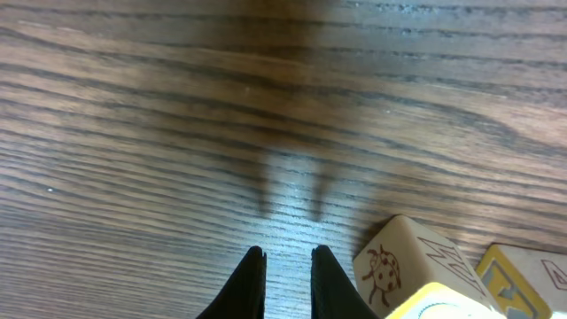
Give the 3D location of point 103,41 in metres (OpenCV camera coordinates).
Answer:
(-0.053, -0.035, 0.083)

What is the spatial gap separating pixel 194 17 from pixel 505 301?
0.132 m

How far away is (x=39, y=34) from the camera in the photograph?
83mm

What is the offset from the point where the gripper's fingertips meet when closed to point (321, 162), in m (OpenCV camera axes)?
(0.013, -0.033, 0.001)

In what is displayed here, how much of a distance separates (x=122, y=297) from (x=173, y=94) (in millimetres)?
102

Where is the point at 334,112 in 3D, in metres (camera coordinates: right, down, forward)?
(0.015, -0.015, 0.088)

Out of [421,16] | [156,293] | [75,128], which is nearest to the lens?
[421,16]

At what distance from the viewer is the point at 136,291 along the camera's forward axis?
12.9 cm

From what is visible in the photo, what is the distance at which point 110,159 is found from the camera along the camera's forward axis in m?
0.100

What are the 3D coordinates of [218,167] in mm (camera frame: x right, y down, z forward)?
(-23, 3, 99)

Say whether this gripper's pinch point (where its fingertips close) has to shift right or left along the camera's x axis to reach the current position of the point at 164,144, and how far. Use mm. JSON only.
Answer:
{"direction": "left", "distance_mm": 40}

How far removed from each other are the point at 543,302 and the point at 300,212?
0.077 metres

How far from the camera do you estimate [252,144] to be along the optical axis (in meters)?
0.095

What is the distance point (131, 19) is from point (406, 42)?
3.03 inches

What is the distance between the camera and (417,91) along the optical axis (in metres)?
0.084

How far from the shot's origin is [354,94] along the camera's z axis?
0.086 meters

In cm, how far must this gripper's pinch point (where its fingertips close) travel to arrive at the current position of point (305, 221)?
1.8

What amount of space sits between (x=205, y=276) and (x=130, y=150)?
0.201 feet

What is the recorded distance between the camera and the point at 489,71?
81mm

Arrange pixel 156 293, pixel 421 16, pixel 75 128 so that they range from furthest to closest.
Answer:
pixel 156 293 > pixel 75 128 > pixel 421 16

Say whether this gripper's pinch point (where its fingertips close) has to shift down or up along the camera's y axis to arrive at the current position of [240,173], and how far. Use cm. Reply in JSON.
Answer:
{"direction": "up", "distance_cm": 2.9}

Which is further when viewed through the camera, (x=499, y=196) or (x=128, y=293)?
(x=128, y=293)

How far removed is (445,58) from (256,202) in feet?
0.244

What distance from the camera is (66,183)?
4.17 inches

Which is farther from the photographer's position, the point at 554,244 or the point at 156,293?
the point at 156,293

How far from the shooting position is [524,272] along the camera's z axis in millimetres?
93

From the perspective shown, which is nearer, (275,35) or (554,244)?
(275,35)
